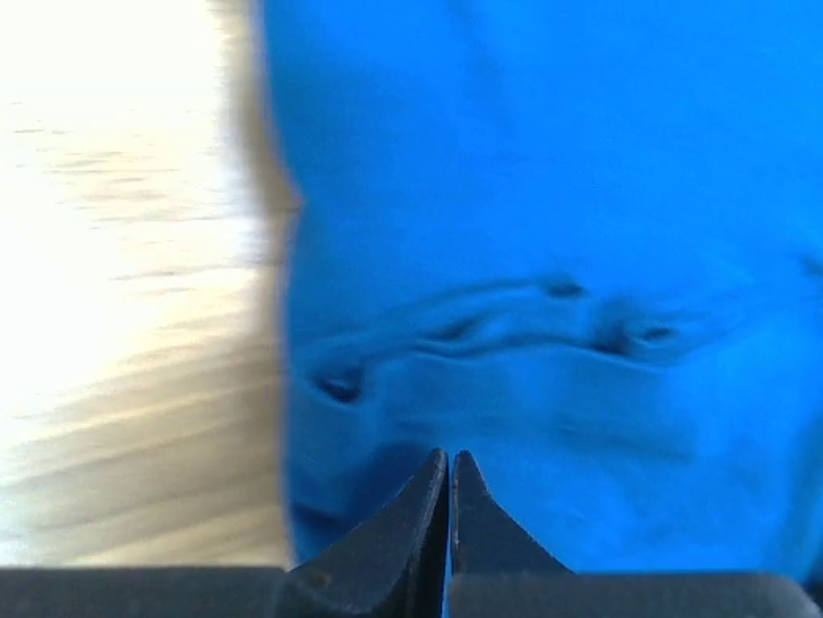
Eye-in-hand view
To bring the tool in line with the blue cloth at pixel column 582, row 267, nudge it right.
The blue cloth sits 17.0 centimetres from the camera.
